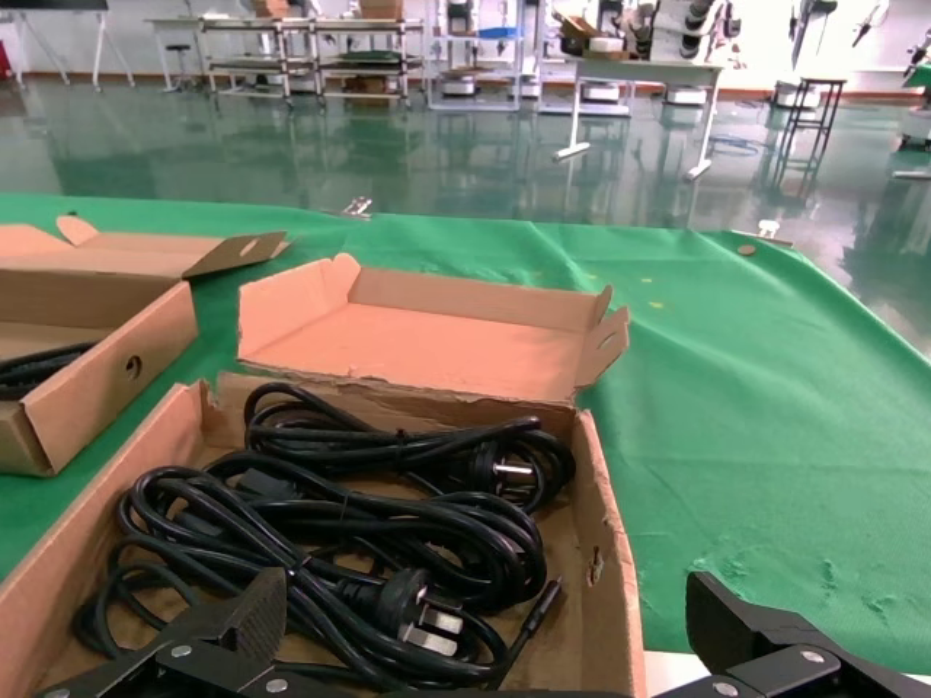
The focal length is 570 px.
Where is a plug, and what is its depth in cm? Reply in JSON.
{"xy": [402, 607], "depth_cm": 23.2}
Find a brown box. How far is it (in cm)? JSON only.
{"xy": [108, 290], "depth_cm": 47.2}
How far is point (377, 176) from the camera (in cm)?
326.3
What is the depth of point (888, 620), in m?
0.27
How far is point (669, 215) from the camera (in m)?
2.73
